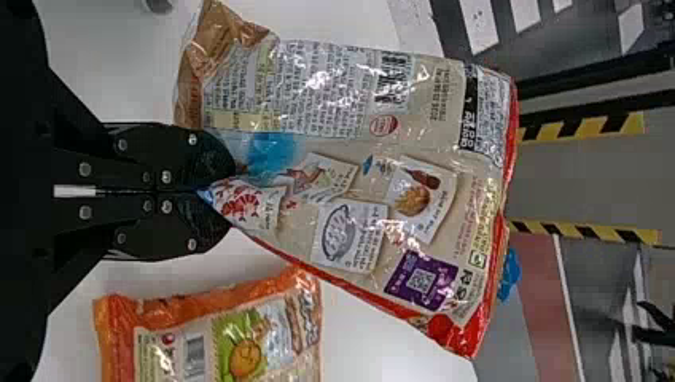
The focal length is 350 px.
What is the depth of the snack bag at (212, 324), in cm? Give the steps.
True size ≈ 21.7 cm
Edges: (96, 324), (320, 324)
Size in pixels = 320 - 96 = 224 px
Depth = focal length * true size / size in pixels = 350 * 21.7 / 224 = 33.9 cm
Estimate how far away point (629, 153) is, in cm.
166.8
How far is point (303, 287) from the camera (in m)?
0.392
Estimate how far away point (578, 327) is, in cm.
351.4
